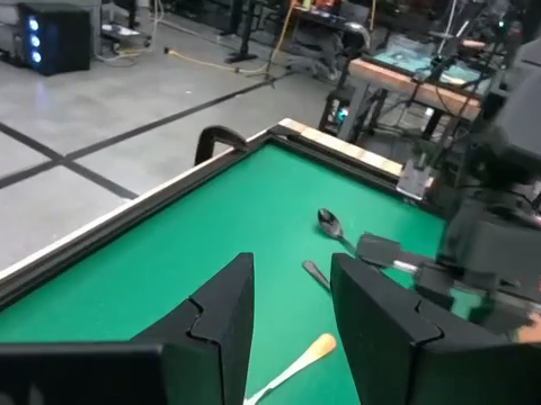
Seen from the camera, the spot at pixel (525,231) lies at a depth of 23 centimeters.
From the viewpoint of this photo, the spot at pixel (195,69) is 379 centimeters away.
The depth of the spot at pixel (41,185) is 174 centimeters.
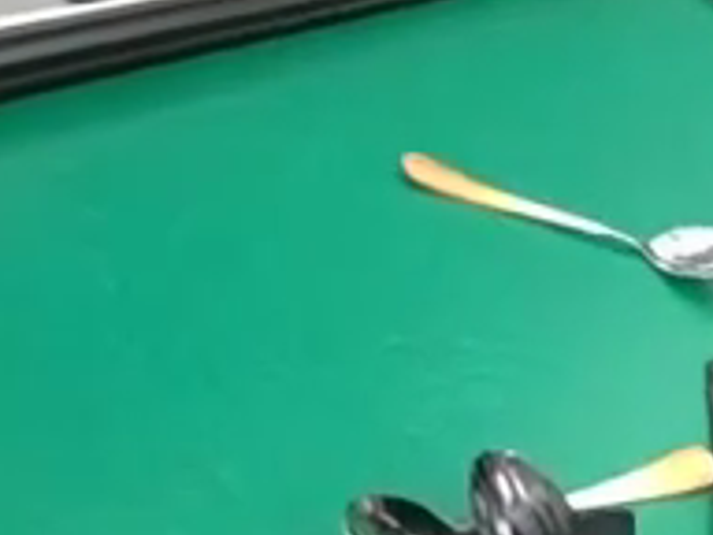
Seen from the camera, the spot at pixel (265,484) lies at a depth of 39 centimeters.
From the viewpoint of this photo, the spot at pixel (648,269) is 54 centimeters away.
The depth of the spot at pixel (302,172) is 51 centimeters.
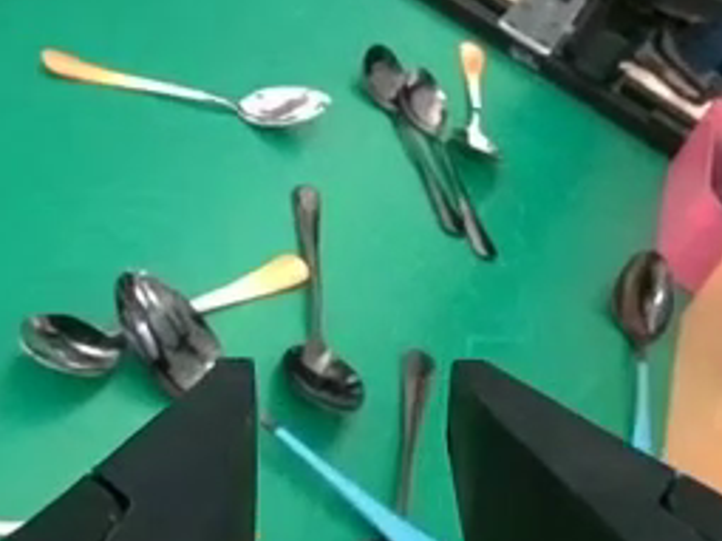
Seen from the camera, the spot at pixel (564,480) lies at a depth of 8 centimeters.
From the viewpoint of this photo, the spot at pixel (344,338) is 45 centimeters away.
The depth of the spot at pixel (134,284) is 37 centimeters.
